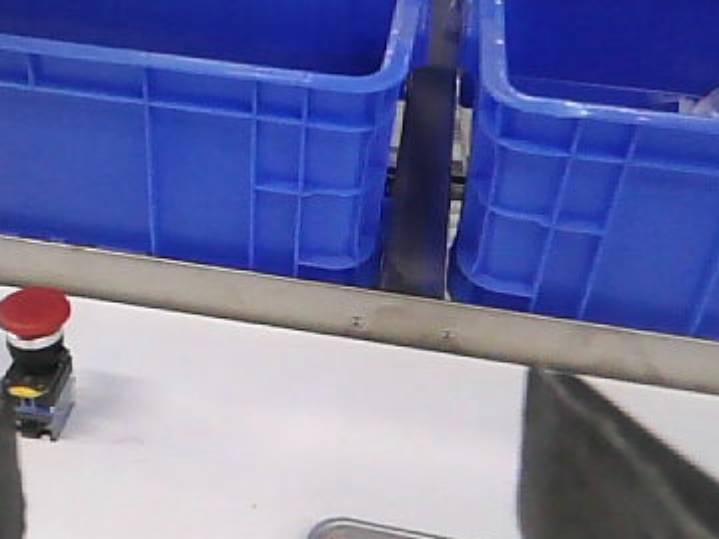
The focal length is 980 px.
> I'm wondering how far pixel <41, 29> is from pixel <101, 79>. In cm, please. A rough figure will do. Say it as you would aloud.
thirty-six centimetres
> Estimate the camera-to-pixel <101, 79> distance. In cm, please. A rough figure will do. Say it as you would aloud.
fifty-four centimetres
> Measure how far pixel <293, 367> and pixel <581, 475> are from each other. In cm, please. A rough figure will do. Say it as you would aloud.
fifty centimetres
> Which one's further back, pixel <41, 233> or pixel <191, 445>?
pixel <41, 233>
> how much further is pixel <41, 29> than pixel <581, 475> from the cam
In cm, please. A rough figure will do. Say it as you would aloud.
seventy-five centimetres
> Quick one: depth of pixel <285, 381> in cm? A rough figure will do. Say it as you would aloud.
fifty-nine centimetres
